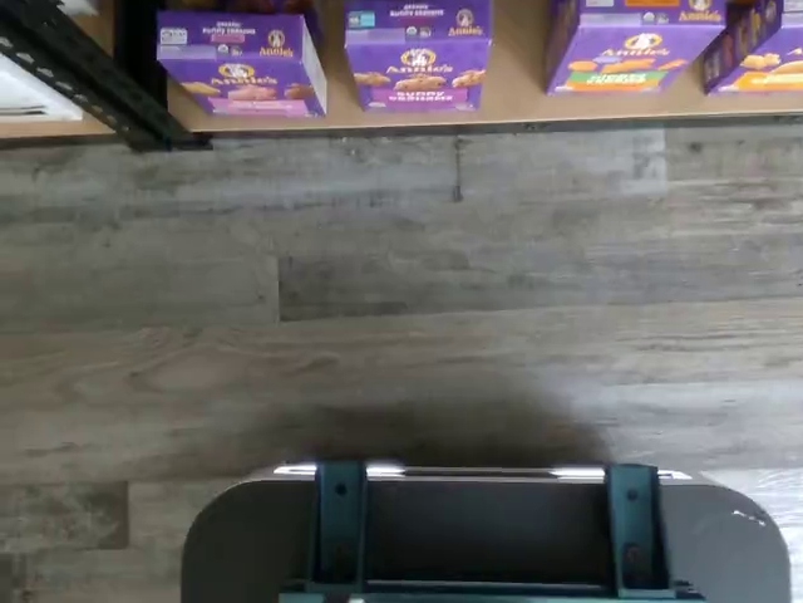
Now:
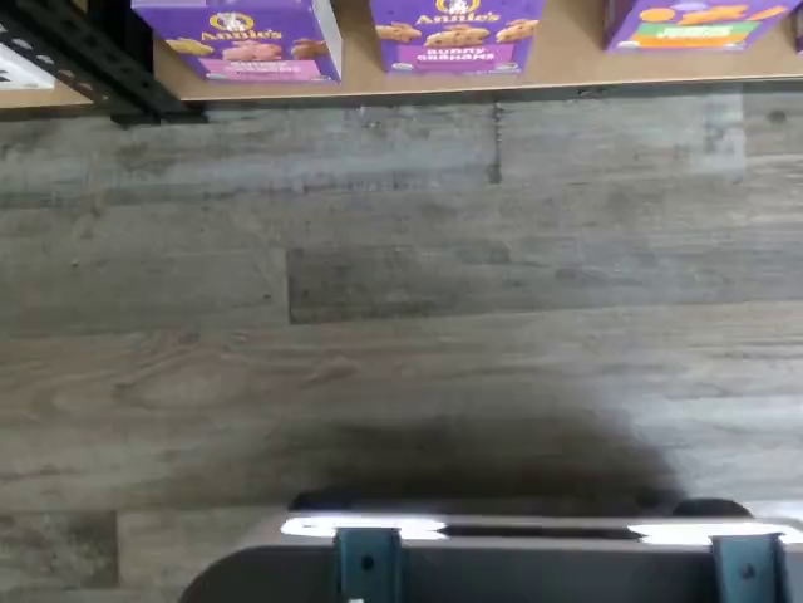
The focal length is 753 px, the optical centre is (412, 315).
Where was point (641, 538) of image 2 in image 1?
[557, 476]
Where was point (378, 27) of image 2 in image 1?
[356, 75]
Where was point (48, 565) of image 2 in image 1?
[67, 529]
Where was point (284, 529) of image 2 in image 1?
[276, 471]
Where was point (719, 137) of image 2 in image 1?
[645, 165]
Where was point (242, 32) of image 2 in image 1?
[245, 78]
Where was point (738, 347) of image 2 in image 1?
[660, 341]
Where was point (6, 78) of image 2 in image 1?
[45, 112]
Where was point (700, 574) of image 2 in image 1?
[599, 501]
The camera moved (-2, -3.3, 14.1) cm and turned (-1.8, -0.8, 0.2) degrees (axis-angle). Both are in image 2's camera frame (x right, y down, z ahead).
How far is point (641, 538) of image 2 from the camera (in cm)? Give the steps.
Same point in image 1: (557, 476)
Lens distortion: small
With the camera's turn undone = (557, 476) rotated by (1.8, 0.8, -0.2) degrees = (568, 451)
Parallax in y = 451 - 538 = -87 px
Pixels from centre = 451 - 315 = 136 px
Depth = (focal length × move down - pixels from centre × move ahead) / parallax = (753 × (-3.3) - 136 × 14.1) / (-87) = (-2484.9 - 1917.6) / (-87) = -4402.5 / (-87) = 50.6 cm
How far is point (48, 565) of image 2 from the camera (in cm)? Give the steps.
Same point in image 1: (67, 529)
Lens distortion: small
With the camera's turn undone = (67, 529) rotated by (1.8, 0.8, -0.2) degrees = (83, 504)
Parallax in y = 504 - 565 = -61 px
Pixels from centre = 504 - 315 = 189 px
Depth = (focal length × move down - pixels from centre × move ahead) / parallax = (753 × (-3.3) - 189 × 14.1) / (-61) = (-2484.9 - 2664.9) / (-61) = -5149.8 / (-61) = 84.4 cm
